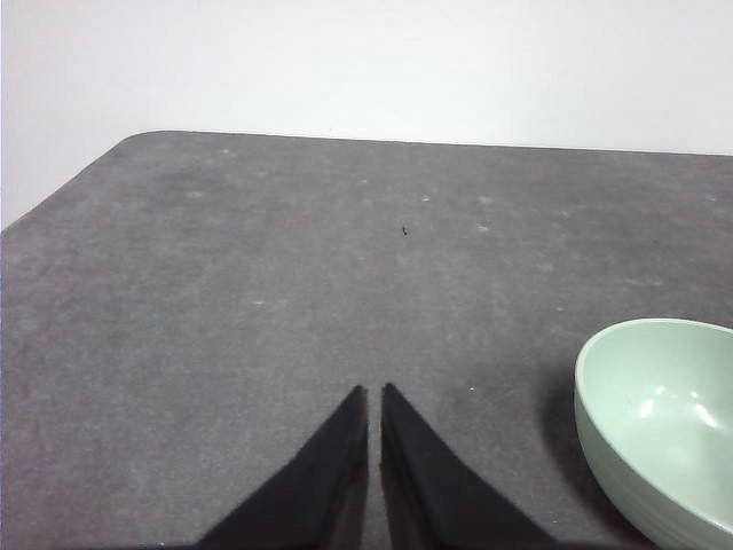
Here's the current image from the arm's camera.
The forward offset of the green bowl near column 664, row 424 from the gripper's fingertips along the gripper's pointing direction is 13.3 cm.
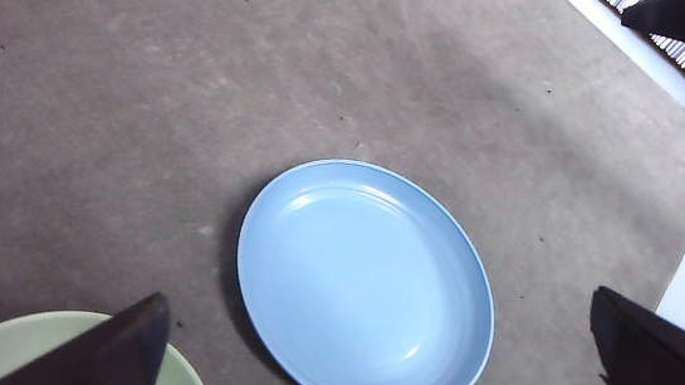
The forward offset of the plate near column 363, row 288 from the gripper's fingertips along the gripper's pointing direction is 25.9 cm.
